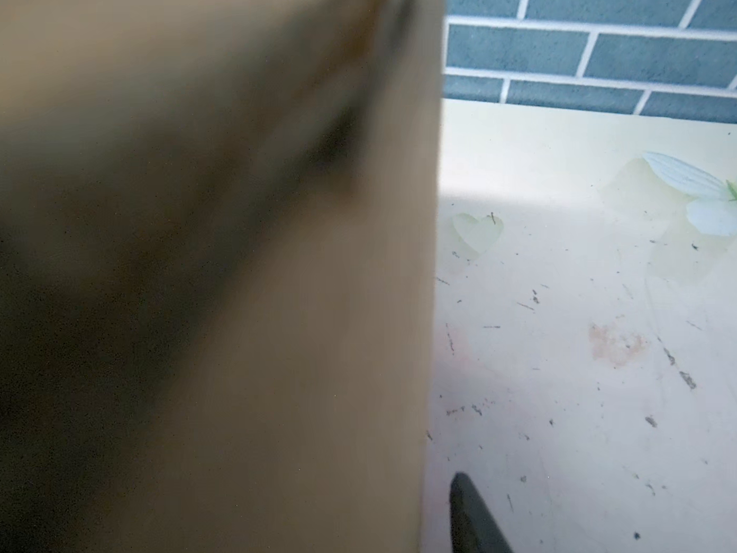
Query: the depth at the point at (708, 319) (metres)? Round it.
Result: 0.19
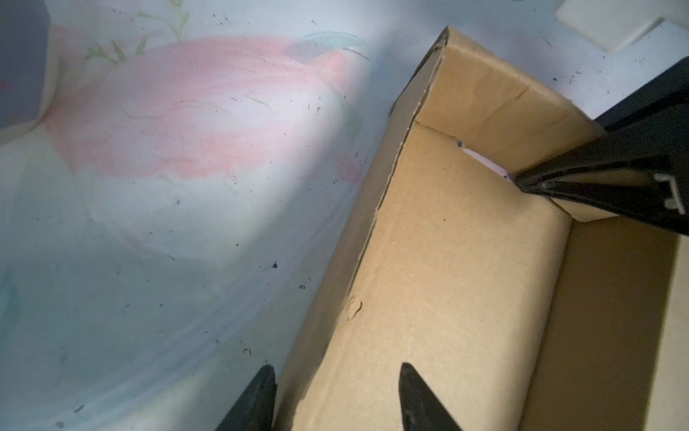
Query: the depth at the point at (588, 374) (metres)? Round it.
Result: 0.13
